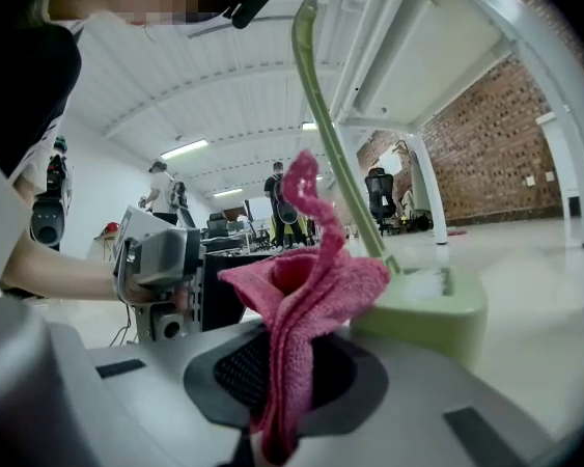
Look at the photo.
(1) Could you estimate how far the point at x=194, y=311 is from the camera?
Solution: Roughly 0.13 m from the viewpoint.
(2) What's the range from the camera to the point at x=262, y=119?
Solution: 3.02 m or so.
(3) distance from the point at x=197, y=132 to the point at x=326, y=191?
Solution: approx 4.89 m
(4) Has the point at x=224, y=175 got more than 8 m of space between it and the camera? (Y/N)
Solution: N.
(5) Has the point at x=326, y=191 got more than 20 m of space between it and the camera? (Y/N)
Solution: N.
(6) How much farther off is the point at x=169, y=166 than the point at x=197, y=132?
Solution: By about 0.83 m.
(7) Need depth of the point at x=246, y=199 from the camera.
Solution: 6.87 m from the camera.
